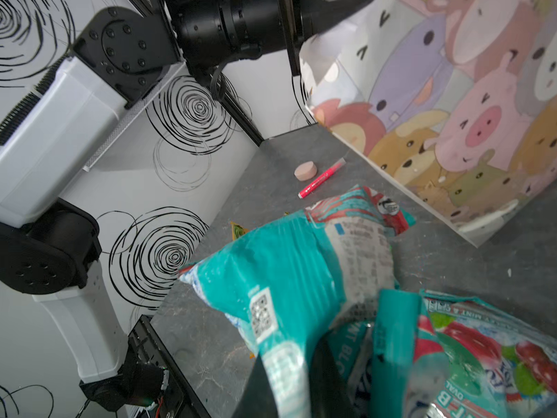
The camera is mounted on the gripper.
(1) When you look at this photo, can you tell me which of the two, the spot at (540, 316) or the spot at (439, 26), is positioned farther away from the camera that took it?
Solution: the spot at (540, 316)
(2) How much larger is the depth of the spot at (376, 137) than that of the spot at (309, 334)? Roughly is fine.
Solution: 0.11 m
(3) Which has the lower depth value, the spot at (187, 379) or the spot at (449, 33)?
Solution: the spot at (449, 33)
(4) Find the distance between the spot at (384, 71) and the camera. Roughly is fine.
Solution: 0.15 m
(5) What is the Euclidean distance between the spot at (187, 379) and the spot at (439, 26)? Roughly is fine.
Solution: 0.61 m
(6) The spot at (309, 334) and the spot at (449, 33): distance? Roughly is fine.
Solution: 0.19 m
